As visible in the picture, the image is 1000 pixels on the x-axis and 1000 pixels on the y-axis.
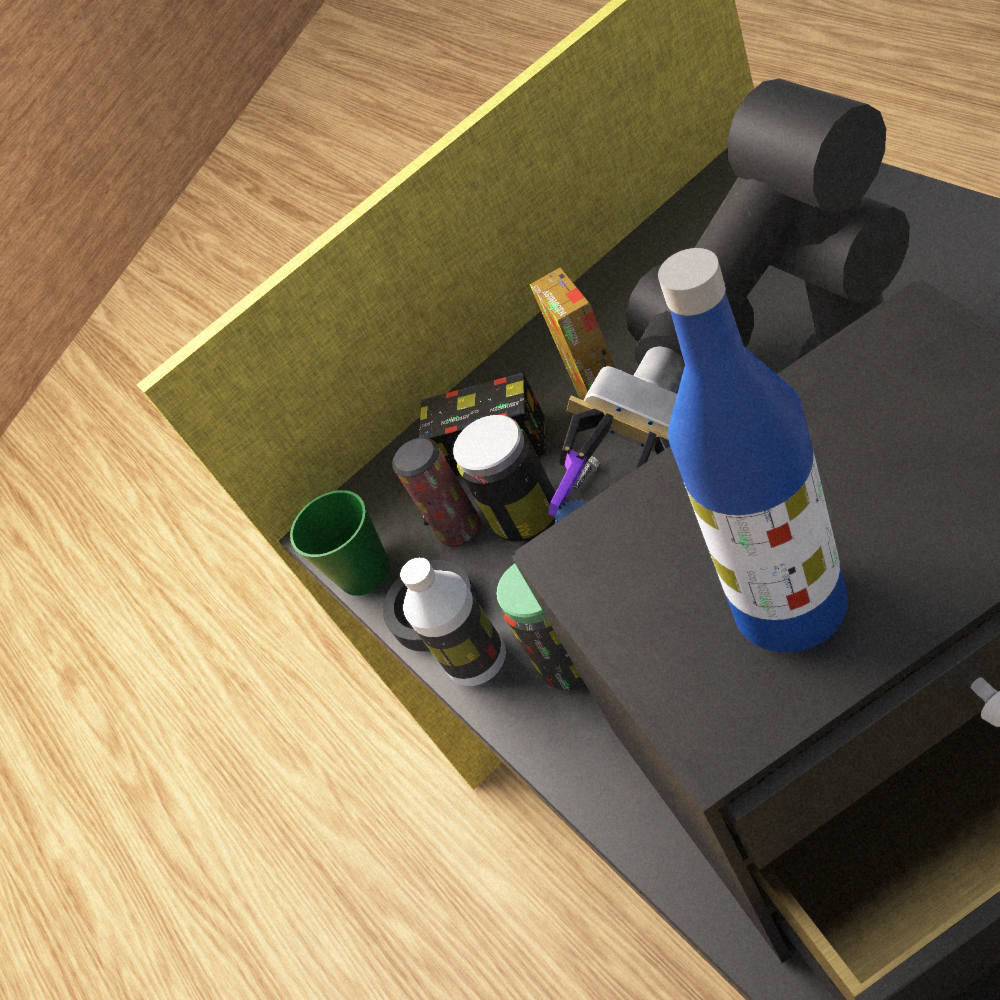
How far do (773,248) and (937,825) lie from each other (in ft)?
1.805

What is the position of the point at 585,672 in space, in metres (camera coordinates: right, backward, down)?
(0.068, -0.939, 0.138)

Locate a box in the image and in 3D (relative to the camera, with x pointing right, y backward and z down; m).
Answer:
(572, 329), at (0.076, -1.235, -0.180)

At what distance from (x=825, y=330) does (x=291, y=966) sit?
1.287 metres

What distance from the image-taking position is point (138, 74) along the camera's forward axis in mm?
3370

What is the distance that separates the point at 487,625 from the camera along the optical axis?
45.89 inches

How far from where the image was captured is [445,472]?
124.7cm

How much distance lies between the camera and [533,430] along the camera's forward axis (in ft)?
4.350

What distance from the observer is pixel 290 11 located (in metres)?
3.913

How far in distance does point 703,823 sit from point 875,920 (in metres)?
0.157

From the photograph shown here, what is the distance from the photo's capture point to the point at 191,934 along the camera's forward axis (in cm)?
193.3

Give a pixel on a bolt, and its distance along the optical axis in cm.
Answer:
(588,468), 130.8 cm

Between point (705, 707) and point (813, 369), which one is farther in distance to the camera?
point (813, 369)

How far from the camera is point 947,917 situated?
805 millimetres

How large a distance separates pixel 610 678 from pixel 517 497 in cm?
45.0

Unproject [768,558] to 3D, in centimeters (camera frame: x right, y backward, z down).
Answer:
(15.8, -69.1, 3.4)

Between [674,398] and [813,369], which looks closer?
[813,369]

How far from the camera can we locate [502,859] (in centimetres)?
182.1

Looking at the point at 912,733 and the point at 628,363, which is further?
the point at 628,363
